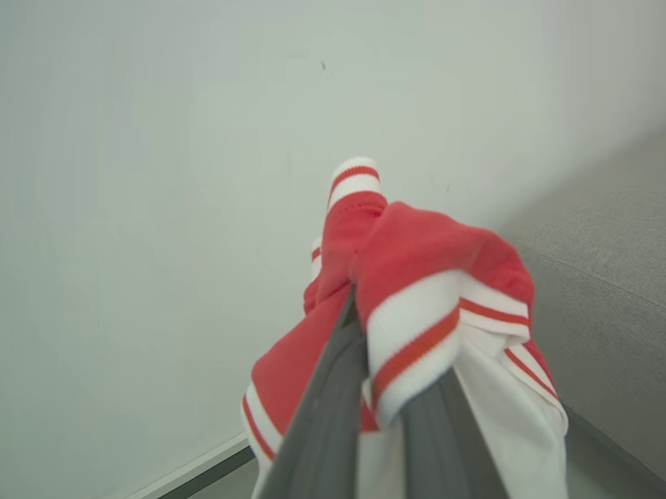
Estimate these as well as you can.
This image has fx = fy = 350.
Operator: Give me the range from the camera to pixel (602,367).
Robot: 38.9 cm.
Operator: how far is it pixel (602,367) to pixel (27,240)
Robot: 69.2 cm.
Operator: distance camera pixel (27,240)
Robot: 41.9 cm.
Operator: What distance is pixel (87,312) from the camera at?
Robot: 46.8 cm.
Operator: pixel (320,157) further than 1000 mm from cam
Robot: No.
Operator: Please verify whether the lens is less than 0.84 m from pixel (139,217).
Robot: Yes.
